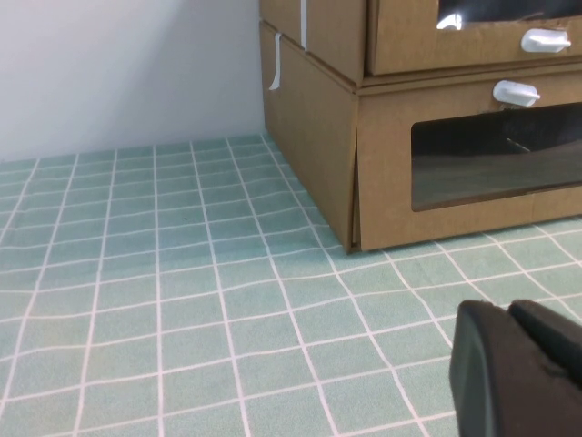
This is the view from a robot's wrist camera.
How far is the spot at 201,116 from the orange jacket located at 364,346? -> not in the image
What's the as-the-crow-flies distance from the spot at 302,368 to the spot at 433,412? -> 8.9 centimetres
Need the closer of the spot at 440,339 and the pale wall located at 128,72 to the camera. -> the spot at 440,339
How far apart, point to point, are the spot at 153,161 and the spot at 68,303? -> 31.6 centimetres
